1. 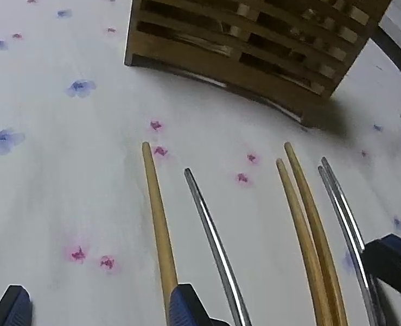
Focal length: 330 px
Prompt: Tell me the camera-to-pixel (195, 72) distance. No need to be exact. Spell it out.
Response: twenty-two centimetres

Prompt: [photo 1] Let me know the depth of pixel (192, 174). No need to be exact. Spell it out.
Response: seventeen centimetres

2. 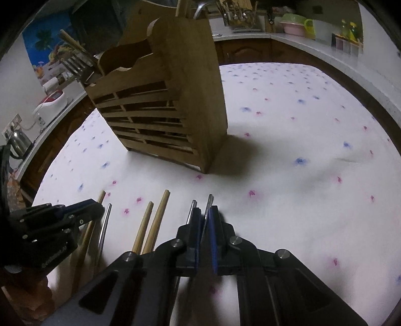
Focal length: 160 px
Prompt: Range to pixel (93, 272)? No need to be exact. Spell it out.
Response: ten centimetres

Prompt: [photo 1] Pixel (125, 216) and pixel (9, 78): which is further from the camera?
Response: pixel (9, 78)

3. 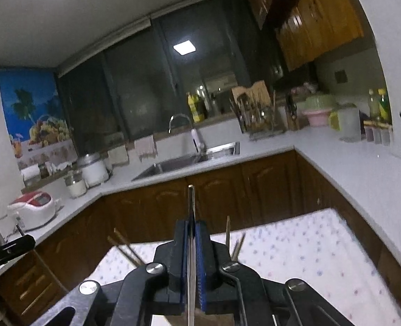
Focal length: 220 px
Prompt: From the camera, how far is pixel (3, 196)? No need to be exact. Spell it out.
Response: one hundred eleven centimetres

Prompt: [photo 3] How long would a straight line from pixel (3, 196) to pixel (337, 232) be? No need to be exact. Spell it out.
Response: one hundred ninety-five centimetres

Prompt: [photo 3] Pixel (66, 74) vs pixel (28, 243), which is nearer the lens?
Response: pixel (28, 243)

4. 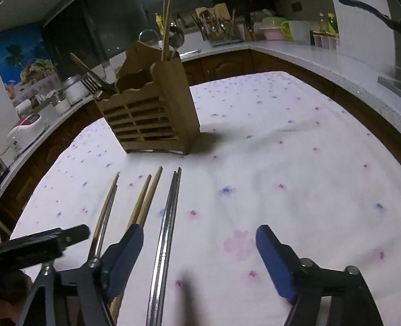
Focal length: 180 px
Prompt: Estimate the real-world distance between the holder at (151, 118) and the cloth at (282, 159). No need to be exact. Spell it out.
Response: eighteen centimetres

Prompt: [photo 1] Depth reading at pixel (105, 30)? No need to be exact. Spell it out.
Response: twenty-four centimetres

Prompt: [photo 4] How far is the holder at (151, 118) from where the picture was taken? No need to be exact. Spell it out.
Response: twenty-four centimetres

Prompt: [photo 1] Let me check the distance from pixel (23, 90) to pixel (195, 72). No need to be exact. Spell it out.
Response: eleven centimetres

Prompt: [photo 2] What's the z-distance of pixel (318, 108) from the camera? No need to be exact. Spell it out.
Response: eighteen centimetres

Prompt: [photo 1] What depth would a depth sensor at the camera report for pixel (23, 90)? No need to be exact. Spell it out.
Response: seventeen centimetres

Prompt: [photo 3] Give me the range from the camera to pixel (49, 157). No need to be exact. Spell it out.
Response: one hundred eighty-one centimetres

